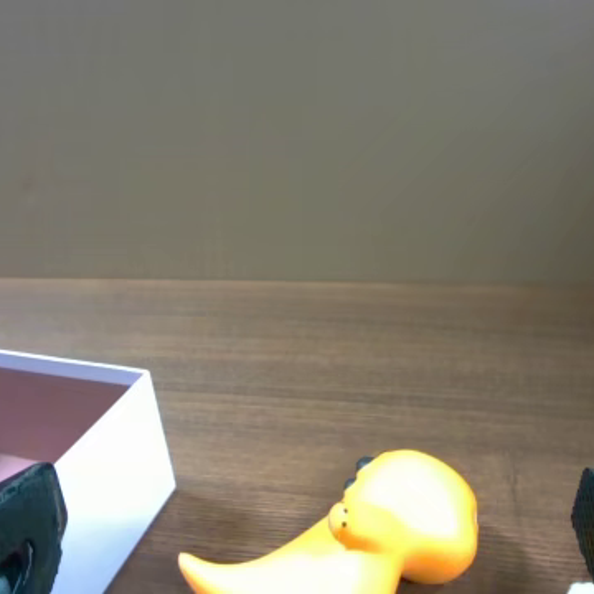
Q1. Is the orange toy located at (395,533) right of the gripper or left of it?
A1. right

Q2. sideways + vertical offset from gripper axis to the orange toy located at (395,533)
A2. right 2.8 centimetres and down 12.9 centimetres

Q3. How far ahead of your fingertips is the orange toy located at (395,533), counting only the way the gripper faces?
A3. 10.4 centimetres

